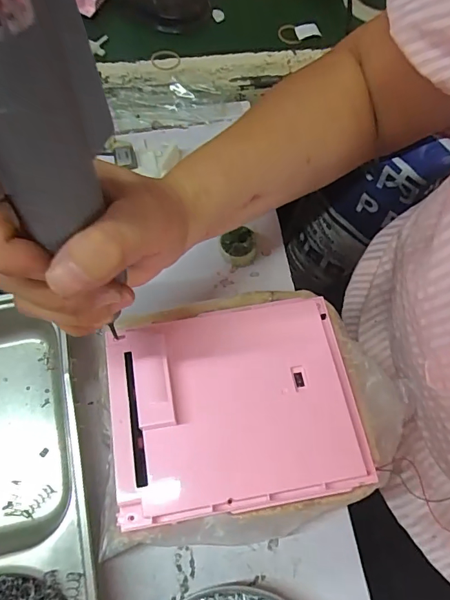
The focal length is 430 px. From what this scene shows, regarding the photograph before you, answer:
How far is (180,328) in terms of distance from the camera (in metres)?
0.295

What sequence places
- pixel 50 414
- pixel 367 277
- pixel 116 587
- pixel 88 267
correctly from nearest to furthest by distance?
pixel 88 267 < pixel 116 587 < pixel 50 414 < pixel 367 277

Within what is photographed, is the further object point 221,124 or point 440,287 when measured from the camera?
point 221,124

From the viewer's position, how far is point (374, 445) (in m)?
0.285

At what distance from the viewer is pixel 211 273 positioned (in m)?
0.377

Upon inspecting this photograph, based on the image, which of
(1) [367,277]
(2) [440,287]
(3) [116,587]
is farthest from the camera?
(1) [367,277]

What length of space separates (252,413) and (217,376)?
3.2 cm

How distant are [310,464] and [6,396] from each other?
22.4 cm

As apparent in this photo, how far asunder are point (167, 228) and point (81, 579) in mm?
209

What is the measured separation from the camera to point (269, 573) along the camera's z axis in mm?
286

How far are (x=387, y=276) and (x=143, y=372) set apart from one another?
0.213 m

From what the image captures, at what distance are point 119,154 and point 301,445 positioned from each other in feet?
0.993

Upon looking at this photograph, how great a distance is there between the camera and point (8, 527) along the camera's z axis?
0.278 meters

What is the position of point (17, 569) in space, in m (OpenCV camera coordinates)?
(-0.122, 0.159, 0.248)

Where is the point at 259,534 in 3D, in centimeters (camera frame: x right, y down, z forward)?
(2.1, 14.6, 26.5)

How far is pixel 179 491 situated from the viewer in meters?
0.251

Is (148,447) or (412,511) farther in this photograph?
(412,511)

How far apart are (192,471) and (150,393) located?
2.11 inches

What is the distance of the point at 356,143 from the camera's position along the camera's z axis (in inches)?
12.71

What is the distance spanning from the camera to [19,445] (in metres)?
0.305

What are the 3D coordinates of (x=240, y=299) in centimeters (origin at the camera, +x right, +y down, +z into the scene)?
(1.2, 0.0, 32.2)

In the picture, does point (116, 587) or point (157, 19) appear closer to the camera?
point (116, 587)

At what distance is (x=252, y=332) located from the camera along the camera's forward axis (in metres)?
0.295
